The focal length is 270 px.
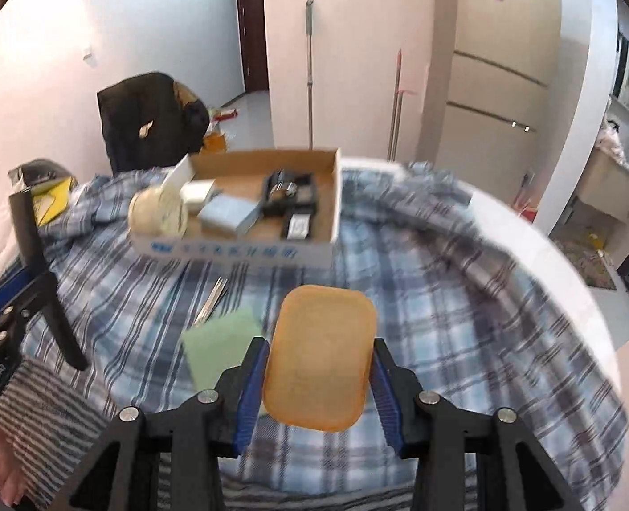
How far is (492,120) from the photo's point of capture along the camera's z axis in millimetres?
943

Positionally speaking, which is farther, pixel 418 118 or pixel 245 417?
pixel 418 118

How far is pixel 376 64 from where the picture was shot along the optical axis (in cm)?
126.3

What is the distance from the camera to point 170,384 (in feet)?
0.625

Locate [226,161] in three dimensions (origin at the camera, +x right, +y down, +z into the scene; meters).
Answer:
(-0.134, -0.146, 0.391)

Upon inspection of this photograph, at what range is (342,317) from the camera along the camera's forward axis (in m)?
0.111

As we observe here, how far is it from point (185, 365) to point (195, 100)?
4.902 feet

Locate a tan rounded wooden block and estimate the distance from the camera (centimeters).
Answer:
(320,357), 10.3 centimeters

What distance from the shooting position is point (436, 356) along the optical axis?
0.682 feet

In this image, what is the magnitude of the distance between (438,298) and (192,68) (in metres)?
3.376

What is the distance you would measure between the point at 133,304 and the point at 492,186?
153.1cm

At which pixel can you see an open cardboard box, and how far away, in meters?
(267, 164), 0.392 meters

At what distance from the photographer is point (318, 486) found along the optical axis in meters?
0.140

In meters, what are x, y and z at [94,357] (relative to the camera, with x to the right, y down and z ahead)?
(-0.219, 0.095, 0.191)

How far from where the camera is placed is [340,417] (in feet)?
0.306

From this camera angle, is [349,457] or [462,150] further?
[462,150]

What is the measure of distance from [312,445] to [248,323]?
11.4cm

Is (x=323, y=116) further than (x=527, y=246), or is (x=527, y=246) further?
(x=323, y=116)

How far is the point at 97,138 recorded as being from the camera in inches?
55.13
